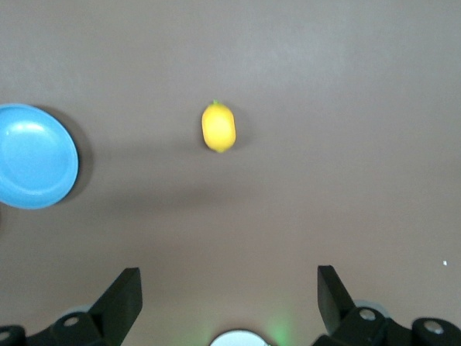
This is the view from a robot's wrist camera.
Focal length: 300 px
Query: Relative move from jaws to the yellow lemon @ (218,119)? Reply in plain English.
Result: 40 mm left, 90 mm up and 369 mm forward to reach the yellow lemon @ (218,119).
